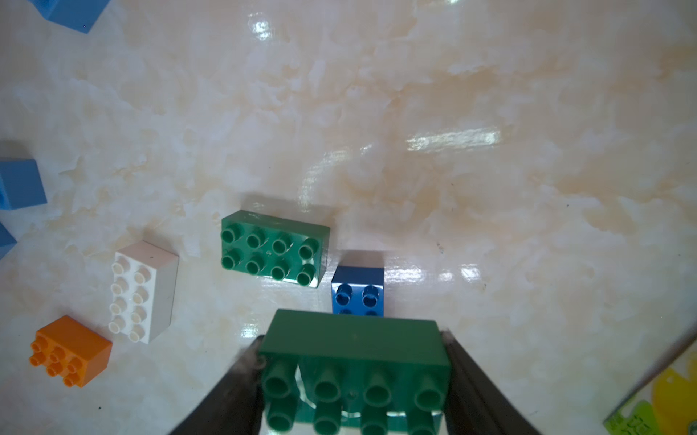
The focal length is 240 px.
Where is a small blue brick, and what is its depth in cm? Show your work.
Position in the image: (357, 283)
Edge pixels: (331, 289), (383, 292)
Size in pixels = sqrt((383 - 331)**2 + (292 - 289)**2) = 52 px
Actual size ~ 3.1 cm
Depth = focal length * actual size / size in pixels = 240 * 3.1 / 52 = 14.3 cm
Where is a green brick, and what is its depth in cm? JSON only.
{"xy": [277, 248], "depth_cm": 14.4}
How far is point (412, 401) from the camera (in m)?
0.080
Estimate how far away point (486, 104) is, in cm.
13.0
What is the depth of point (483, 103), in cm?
13.0
